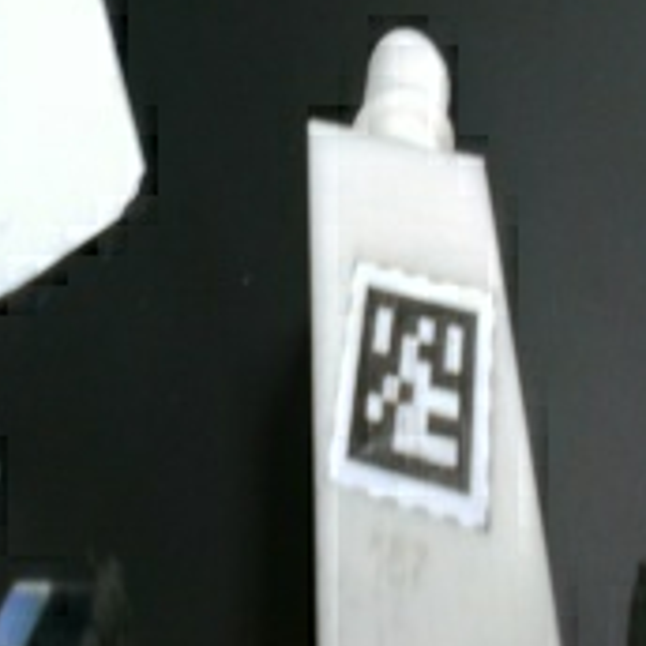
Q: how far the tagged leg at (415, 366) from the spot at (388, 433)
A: Approximately 0.009m.
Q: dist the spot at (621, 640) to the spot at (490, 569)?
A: The distance is about 0.049m.
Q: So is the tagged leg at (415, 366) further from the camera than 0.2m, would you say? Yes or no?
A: no
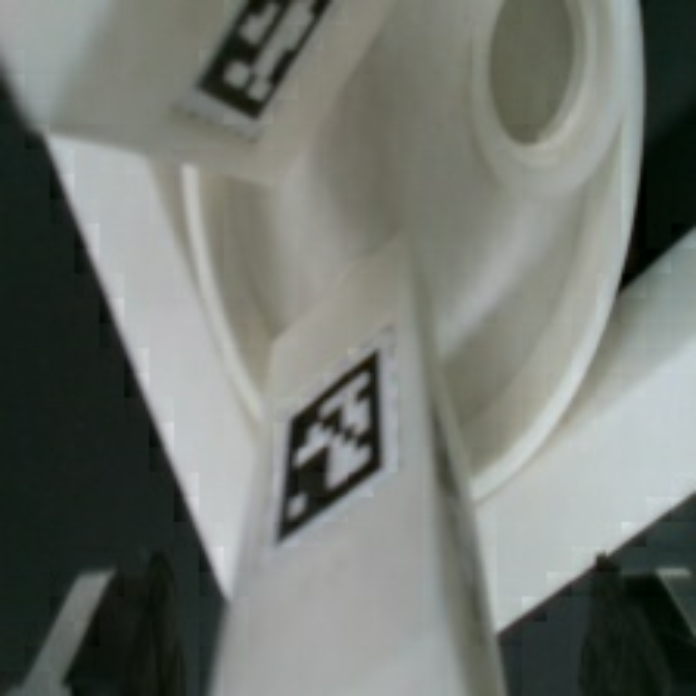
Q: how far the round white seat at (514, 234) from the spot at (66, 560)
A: Approximately 0.161m.
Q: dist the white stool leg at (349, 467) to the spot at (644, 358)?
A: The distance is about 0.076m.
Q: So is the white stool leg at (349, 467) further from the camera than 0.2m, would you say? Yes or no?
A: no
